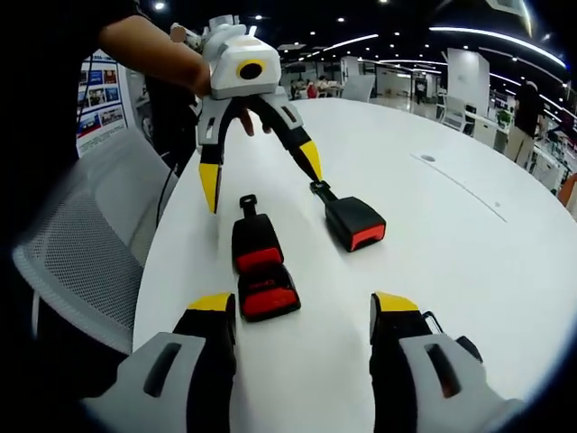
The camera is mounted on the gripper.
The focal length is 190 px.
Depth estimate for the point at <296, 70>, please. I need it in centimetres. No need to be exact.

Approx. 554 cm

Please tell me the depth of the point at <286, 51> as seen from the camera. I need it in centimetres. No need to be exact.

Approx. 511 cm

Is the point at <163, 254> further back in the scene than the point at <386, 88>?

No

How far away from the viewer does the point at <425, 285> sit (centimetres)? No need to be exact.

Approx. 16 cm

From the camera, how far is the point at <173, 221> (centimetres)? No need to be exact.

Approx. 30 cm

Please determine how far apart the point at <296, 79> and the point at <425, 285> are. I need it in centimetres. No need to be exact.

Approx. 734 cm

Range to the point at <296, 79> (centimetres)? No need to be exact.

Approx. 568 cm

